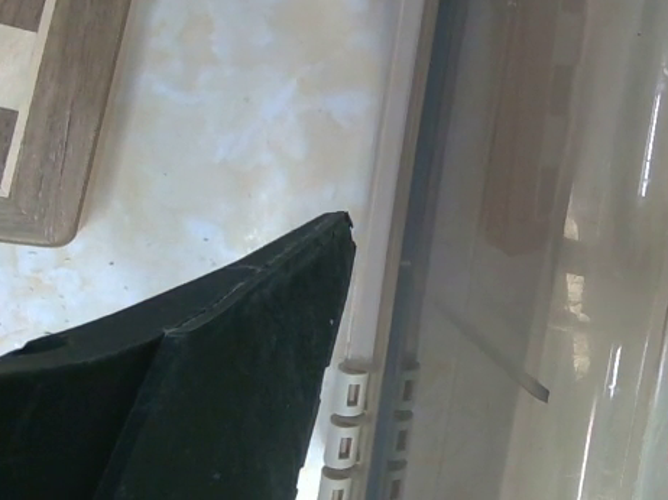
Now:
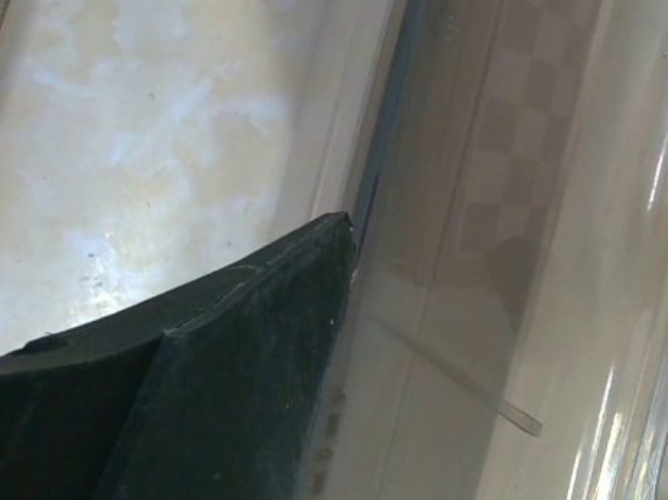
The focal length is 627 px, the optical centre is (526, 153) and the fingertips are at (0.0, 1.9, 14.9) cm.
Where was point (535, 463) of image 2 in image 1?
[552, 430]
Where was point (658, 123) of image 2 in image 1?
[640, 104]
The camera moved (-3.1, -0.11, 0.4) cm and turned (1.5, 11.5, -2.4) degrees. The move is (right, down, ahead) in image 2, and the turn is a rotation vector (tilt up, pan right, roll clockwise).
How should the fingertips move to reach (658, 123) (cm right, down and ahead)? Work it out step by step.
Match in image 1: (640, 104)
Lens distortion: small
With the camera's turn undone = (640, 104) rotated by (-1.5, -11.5, 2.4) degrees = (514, 123)
Shift in x = 514 − 658 = -144 px
Pixels from centre = 514 − 526 = -12 px
Depth = (focal length × move right − pixels from centre × move ahead) / shift = (627 × (-3.1) − (-12) × 0.4) / (-144) = (-1943.7 − (-4.8)) / (-144) = -1938.9 / (-144) = 13.5 cm
Right of the camera = (x − centre x) × depth / focal length = (658 − 526) × 13.5 / 627 = 2.8 cm
Down from the camera = (y − centre y) × depth / focal length = (123 − 153) × 13.5 / 627 = -0.6 cm
Offset = (right, down, depth) − fingertips = (2.8, -0.6, 13.5) − (0.0, 1.9, 14.9) = (2.8, -2.5, -1.4) cm
Between the fingers? no
